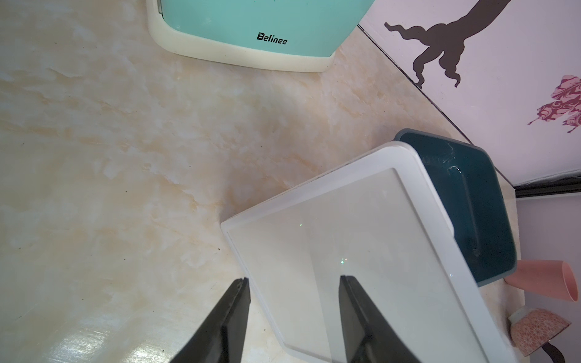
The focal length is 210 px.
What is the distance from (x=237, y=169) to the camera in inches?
10.79

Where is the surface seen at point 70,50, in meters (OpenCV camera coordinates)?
(-0.233, -0.130, 0.216)

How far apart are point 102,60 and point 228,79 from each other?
13.8cm

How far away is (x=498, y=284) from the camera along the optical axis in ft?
1.71

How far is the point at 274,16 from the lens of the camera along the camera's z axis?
0.773ft

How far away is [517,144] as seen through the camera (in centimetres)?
62.0

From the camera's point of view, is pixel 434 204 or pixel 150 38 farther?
pixel 150 38

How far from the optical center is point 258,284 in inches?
9.37

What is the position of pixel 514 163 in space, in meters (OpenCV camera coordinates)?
(0.746, -0.056, 0.678)

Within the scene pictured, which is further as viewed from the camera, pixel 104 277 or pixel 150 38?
pixel 150 38

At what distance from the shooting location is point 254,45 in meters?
0.27

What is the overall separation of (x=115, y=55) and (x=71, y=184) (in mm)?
142

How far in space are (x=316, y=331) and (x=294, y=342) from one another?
0.05 meters

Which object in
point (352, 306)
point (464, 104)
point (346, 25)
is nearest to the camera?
point (352, 306)

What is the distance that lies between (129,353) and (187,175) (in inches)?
6.54

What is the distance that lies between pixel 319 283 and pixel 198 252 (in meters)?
0.14

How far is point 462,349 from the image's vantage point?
0.380 ft

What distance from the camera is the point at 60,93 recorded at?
8.13 inches

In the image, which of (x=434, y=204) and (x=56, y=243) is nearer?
(x=434, y=204)

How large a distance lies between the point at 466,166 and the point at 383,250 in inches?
20.25

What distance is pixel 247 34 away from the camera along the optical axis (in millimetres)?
252

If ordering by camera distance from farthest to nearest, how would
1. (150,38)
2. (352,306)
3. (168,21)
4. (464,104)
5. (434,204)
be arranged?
(464,104) > (150,38) > (168,21) > (434,204) > (352,306)

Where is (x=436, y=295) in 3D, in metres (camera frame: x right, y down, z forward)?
(0.080, 0.059, 0.114)
